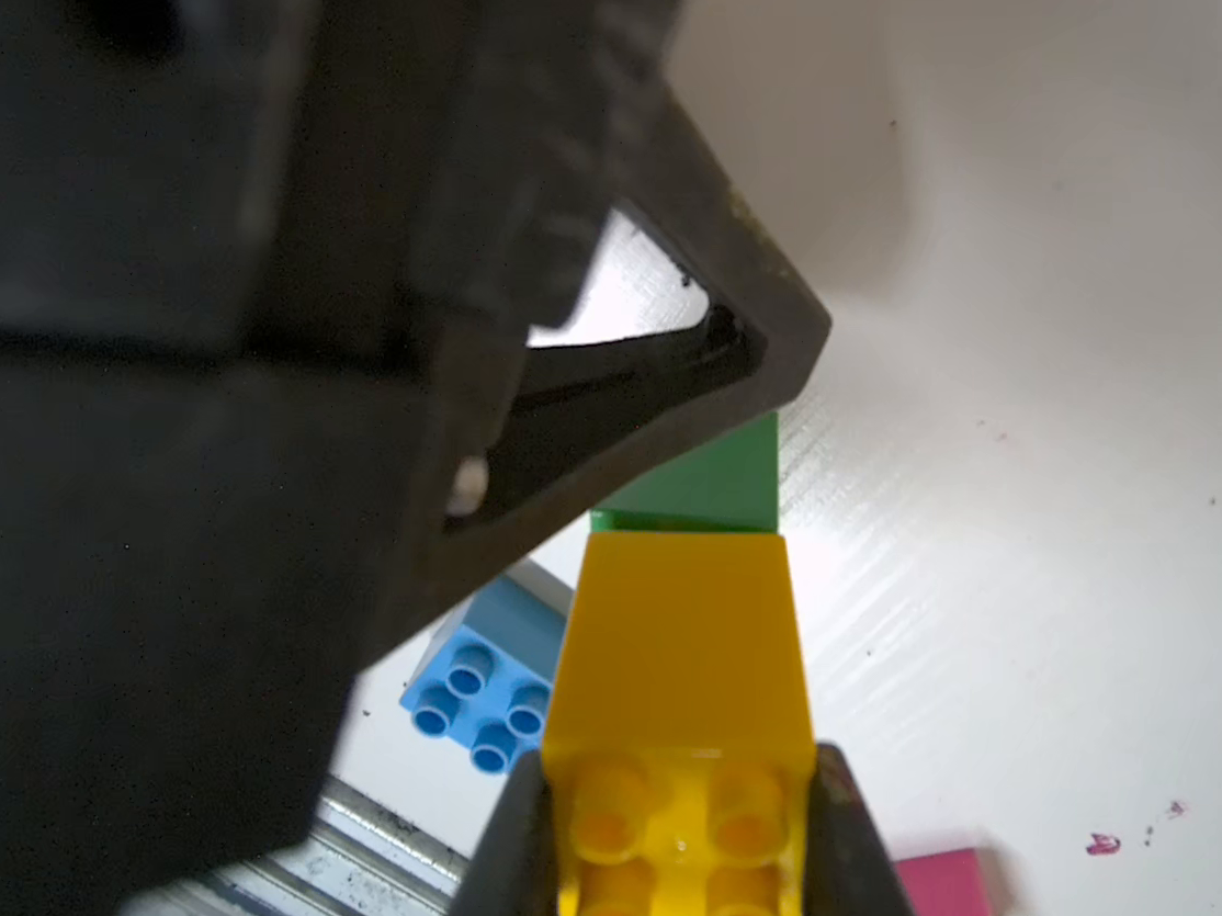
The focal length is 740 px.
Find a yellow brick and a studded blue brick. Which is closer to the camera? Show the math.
Yellow brick: pixel (681, 743), depth ~ 8.4 cm
Studded blue brick: pixel (476, 698), depth ~ 16.8 cm
Compare the depths: 8.4 < 16.8
Closer to the camera: yellow brick
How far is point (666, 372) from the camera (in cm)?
10.5
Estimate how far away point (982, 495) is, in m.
0.156
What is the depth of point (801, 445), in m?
0.155
